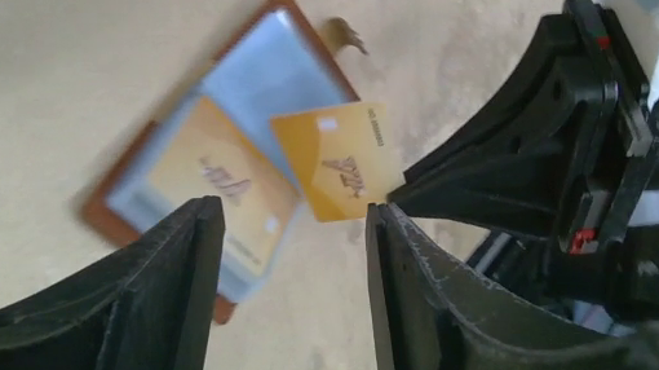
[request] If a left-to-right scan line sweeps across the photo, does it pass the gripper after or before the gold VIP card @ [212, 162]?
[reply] after
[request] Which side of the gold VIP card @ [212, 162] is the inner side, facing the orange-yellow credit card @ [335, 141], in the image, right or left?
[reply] right
